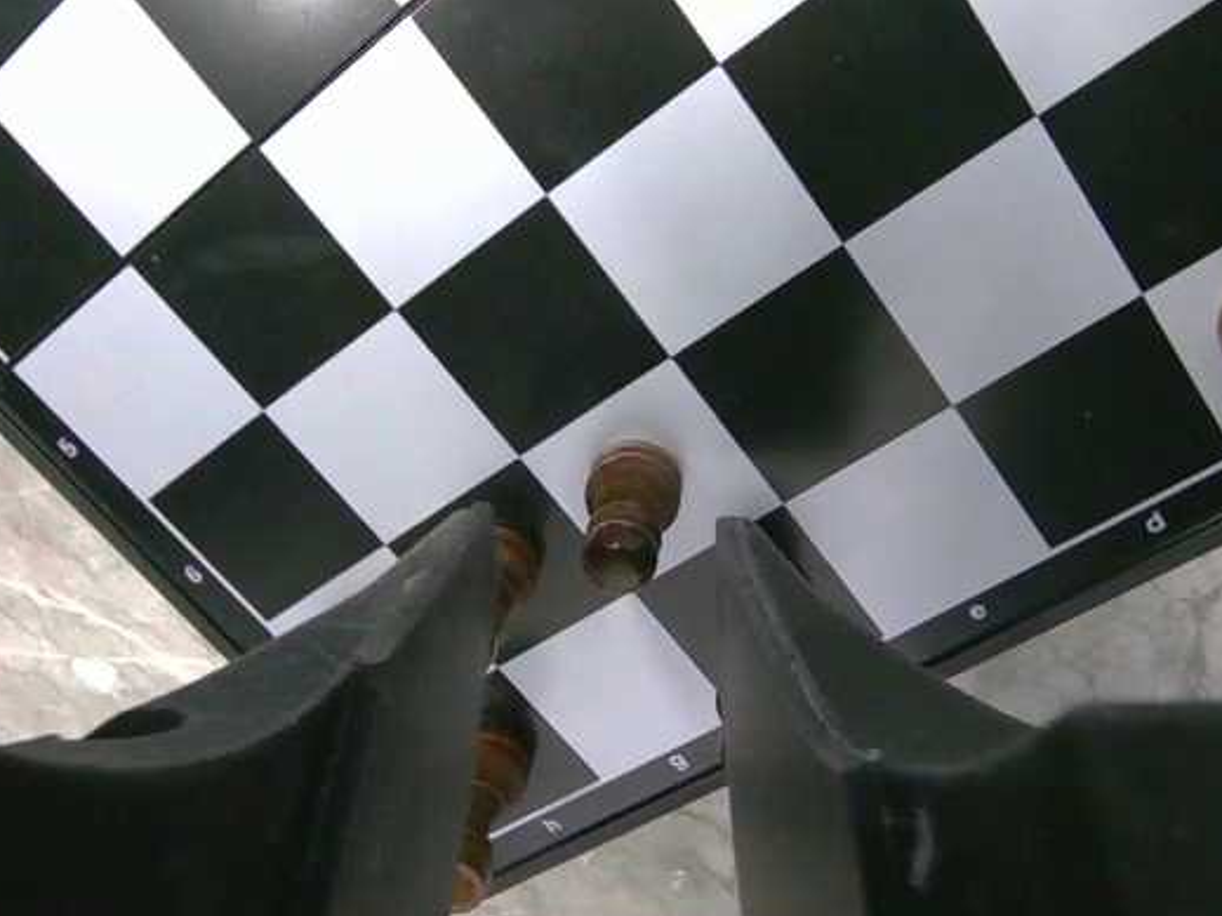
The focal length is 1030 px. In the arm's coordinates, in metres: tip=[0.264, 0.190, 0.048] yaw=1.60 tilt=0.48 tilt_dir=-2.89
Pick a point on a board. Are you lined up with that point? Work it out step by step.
Board: at (382, 173)
Where the gripper would land: (602, 529)
Error right in the picture ≈ -0.036 m
Error up in the picture ≈ 0.048 m
Picture right, in the arm's axes = (cos(yaw), sin(yaw)) = (cos(1.60), sin(1.60)) = (-0.029, 1.000)
Picture up, in the arm's axes = (-sin(yaw), cos(yaw)) = (-1.000, -0.029)
Move = error right · picture right + error up · picture up = -0.036 · (-0.029, 1.000) + 0.048 · (-1.000, -0.029) = (-0.047, -0.037) m
New position = tip + move = (0.264, 0.190) + (-0.047, -0.037) = (0.217, 0.153) m
Length of the move = √((-0.047)² + (-0.037)²) = 0.060 m
Lined up (within 0.02 m)? 0.060 ≥ 0.02, so no
